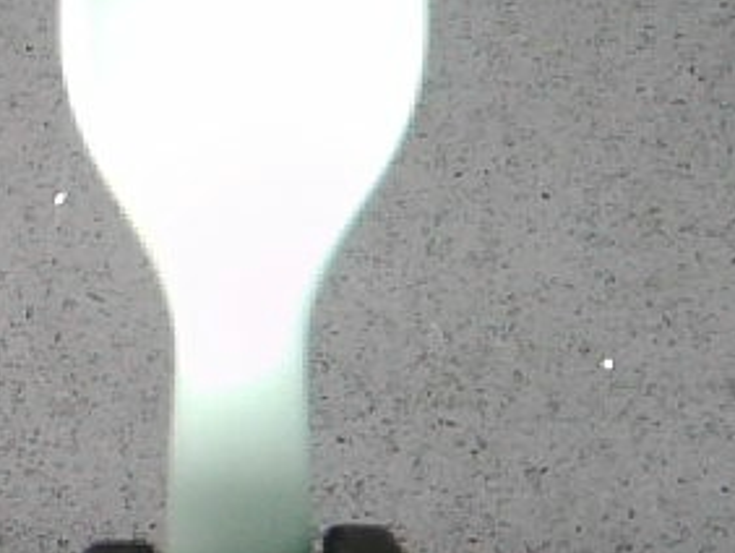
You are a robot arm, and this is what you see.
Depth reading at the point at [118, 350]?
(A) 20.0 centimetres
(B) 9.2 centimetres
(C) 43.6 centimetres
(C)
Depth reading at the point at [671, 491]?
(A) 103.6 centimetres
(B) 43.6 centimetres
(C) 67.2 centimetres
(B)
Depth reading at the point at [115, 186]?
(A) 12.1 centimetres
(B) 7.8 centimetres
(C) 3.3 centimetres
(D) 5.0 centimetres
(A)
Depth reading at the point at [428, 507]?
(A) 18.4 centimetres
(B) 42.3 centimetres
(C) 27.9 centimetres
(B)
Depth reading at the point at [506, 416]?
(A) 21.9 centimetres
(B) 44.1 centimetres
(B)
